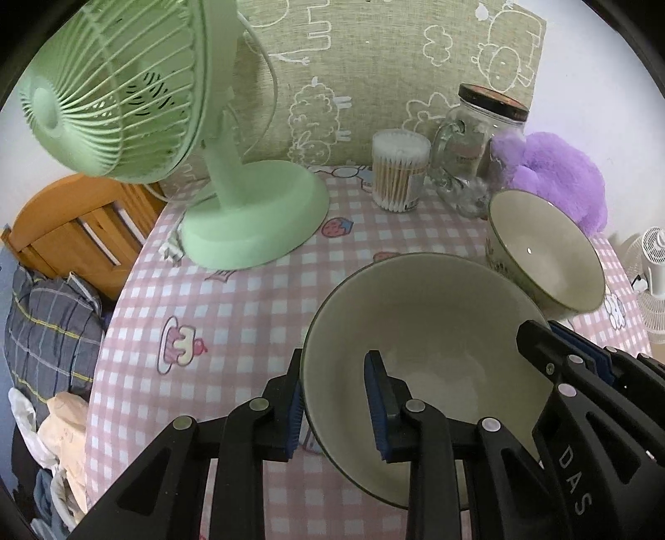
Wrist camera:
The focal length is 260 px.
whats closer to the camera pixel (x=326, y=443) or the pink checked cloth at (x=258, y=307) Pixel (x=326, y=443)
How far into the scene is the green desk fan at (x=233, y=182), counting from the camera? Approx. 22.2cm
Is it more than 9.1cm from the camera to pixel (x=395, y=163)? Yes
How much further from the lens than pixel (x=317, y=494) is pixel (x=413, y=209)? Approx. 13.4cm
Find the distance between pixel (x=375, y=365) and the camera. Approx. 9.8cm
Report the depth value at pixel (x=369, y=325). Approx. 12.9cm
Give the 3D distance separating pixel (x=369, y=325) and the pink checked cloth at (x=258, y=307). Approx. 10.8cm
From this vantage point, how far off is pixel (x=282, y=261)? Approx. 22.5cm
